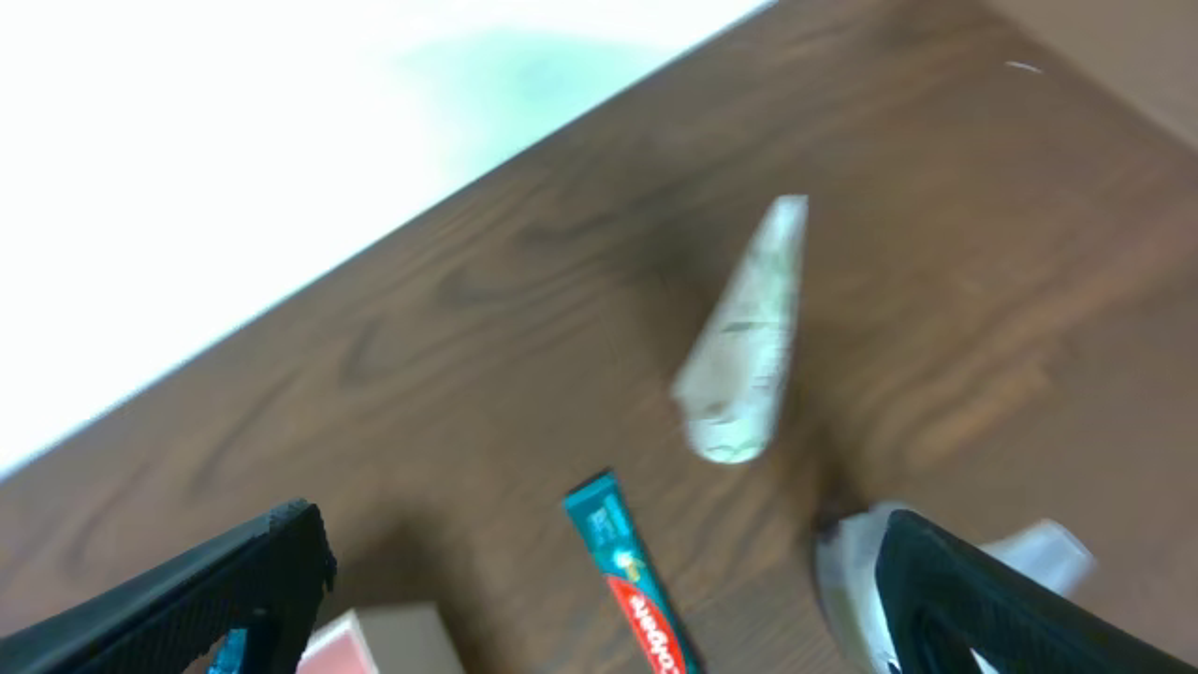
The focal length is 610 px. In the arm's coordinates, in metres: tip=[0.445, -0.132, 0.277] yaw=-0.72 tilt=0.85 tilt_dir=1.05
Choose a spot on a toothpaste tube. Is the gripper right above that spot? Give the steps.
Toothpaste tube: pixel (596, 508)
Going straight down, the gripper lands at: (699, 584)
Error right in the image ≈ -0.058 m
Error up in the image ≈ 0.042 m
Image right, in the arm's axes = (cos(yaw), sin(yaw)) = (cos(-0.72), sin(-0.72)) = (0.752, -0.659)
Image up, in the arm's axes = (-sin(yaw), cos(yaw)) = (0.659, 0.752)
Move = error right * image right + error up * image up = -0.058 * (0.752, -0.659) + 0.042 * (0.659, 0.752) = (-0.016, 0.070) m
Target = tip + move = (0.445, -0.132) + (-0.016, 0.070) = (0.429, -0.062) m
Distance to move = sqrt((-0.016)^2 + 0.070^2) = 0.072 m
Lined up (within 0.02 m)? 0.072 >= 0.02, so no
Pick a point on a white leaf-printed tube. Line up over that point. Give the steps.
White leaf-printed tube: pixel (730, 384)
Going straight down, the gripper lands at: (699, 584)
Error right in the image ≈ 0.025 m
Error up in the image ≈ 0.064 m
Image right, in the arm's axes = (cos(yaw), sin(yaw)) = (cos(-0.72), sin(-0.72)) = (0.752, -0.659)
Image up, in the arm's axes = (-sin(yaw), cos(yaw)) = (0.659, 0.752)
Move = error right * image right + error up * image up = 0.025 * (0.752, -0.659) + 0.064 * (0.659, 0.752) = (0.061, 0.032) m
Target = tip + move = (0.445, -0.132) + (0.061, 0.032) = (0.506, -0.100) m
Distance to move = sqrt(0.061^2 + 0.032^2) = 0.069 m
Lined up already (within 0.02 m)? 0.069 >= 0.02, so no
